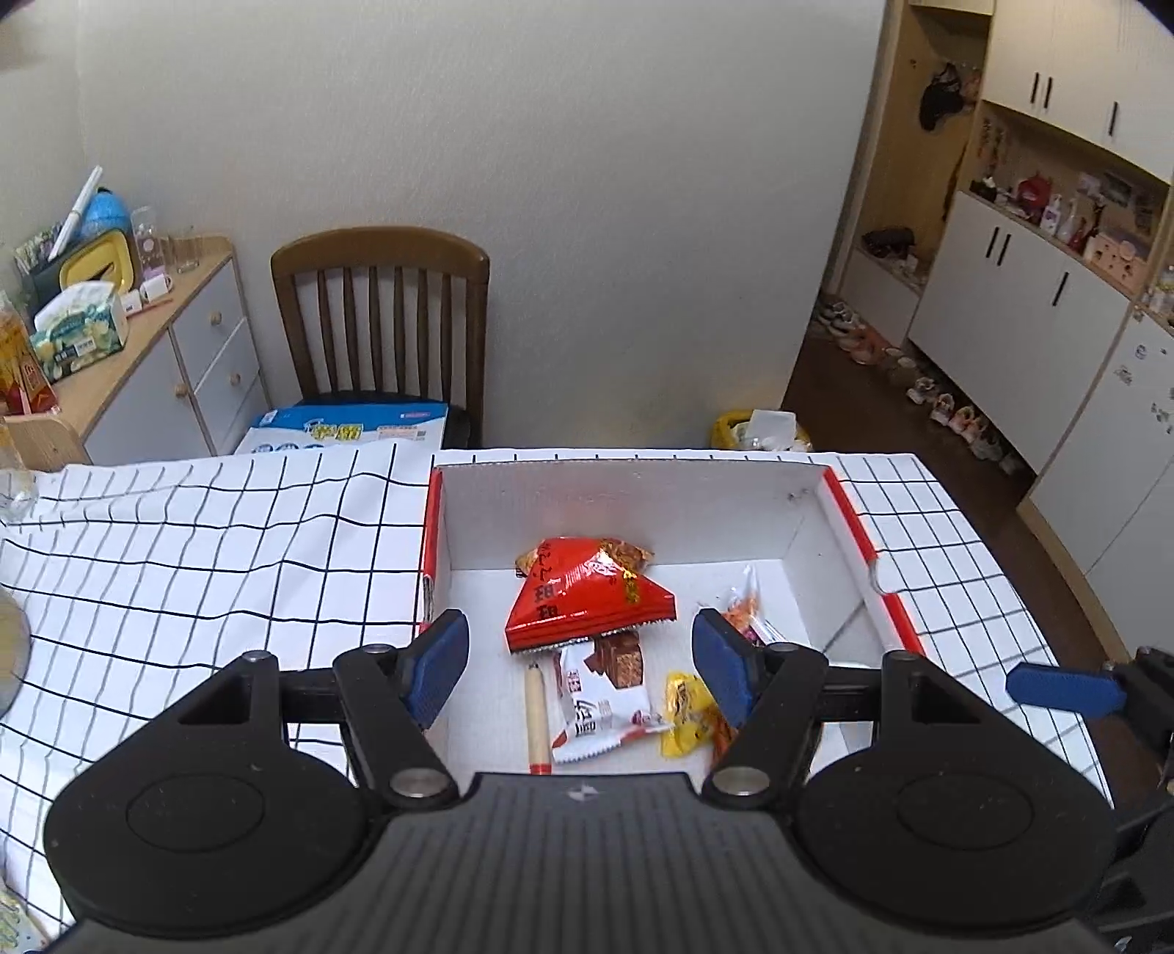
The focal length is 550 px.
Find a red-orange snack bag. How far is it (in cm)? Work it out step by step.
Pixel: (580, 591)
Opposite edges: (571, 538), (594, 636)
Apparent size = √((594 − 571)² + (636 − 538)²) = 101 px
True size ≈ 6.3 cm
Distance from the camera = focal length × true size ÷ apparent size = 550 × 6.3 ÷ 101 = 34.3 cm
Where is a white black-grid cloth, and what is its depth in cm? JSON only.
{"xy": [144, 574], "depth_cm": 35.1}
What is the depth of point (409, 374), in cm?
107.6
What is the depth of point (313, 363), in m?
1.034
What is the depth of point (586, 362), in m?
1.186
